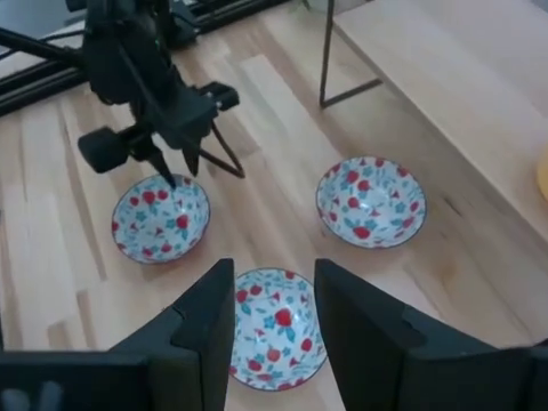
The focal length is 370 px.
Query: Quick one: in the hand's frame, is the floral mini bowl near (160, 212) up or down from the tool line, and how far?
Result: Down by 12.4 cm.
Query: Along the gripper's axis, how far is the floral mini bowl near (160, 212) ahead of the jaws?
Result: Approx. 36.2 cm.
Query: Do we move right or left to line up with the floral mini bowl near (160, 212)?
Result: Left!
